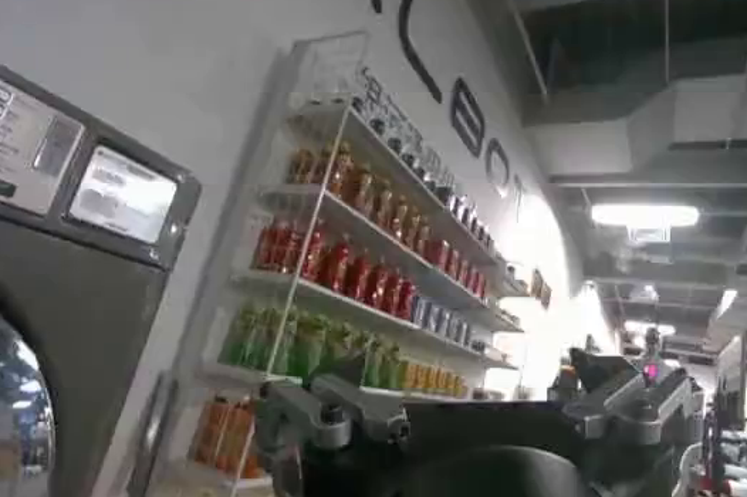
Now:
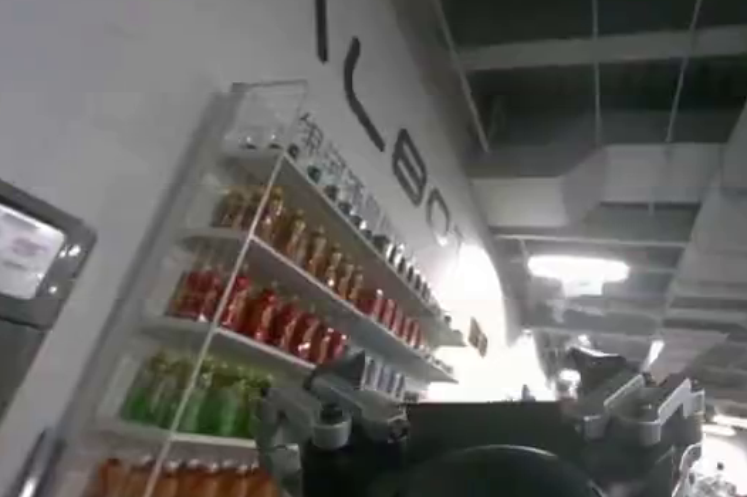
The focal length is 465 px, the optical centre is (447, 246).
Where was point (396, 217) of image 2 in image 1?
[457, 169]
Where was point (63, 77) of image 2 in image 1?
[144, 46]
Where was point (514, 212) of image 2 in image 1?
[575, 159]
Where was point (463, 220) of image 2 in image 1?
[523, 170]
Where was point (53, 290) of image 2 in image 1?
[173, 234]
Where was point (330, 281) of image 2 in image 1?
[398, 233]
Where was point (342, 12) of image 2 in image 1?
out of view
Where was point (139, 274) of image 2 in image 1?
[225, 232]
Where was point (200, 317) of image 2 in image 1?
[283, 269]
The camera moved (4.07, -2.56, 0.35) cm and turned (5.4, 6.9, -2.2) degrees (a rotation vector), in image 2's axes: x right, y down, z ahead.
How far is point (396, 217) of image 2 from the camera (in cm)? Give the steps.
In image 1: (457, 169)
Lens distortion: small
Corrected for the turn = (457, 169) rotated by (-5.4, -6.9, 2.2) degrees = (403, 213)
Shift in x = 403 - 396 = 7 px, too small to triangulate
Depth ≈ 297.7 cm
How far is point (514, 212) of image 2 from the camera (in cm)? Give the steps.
In image 1: (575, 159)
Lens distortion: small
Corrected for the turn = (575, 159) rotated by (-5.4, -6.9, 2.2) degrees = (517, 209)
Shift in x = 517 - 514 = 3 px, too small to triangulate
Depth ≈ 431.6 cm
